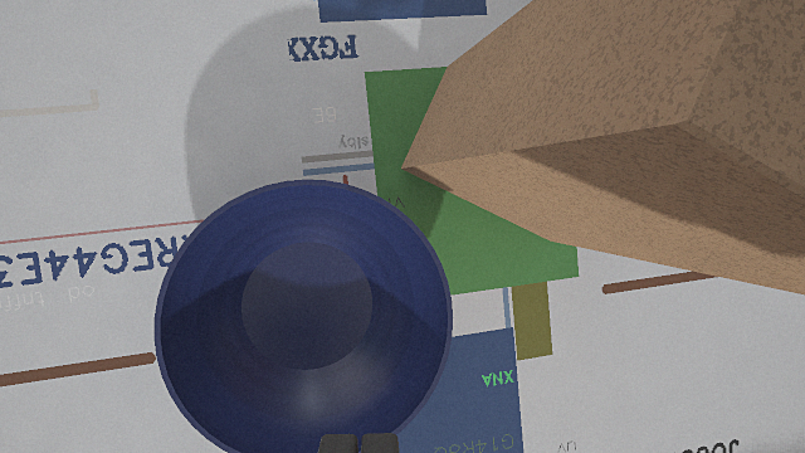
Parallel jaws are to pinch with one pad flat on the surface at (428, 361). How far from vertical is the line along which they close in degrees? 69 degrees
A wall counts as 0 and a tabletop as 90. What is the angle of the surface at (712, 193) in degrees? 0 degrees
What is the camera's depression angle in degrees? 78 degrees
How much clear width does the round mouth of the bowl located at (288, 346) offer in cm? 8.9 cm
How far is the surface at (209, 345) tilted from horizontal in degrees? 50 degrees
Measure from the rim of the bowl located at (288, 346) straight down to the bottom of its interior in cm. 3.1 cm
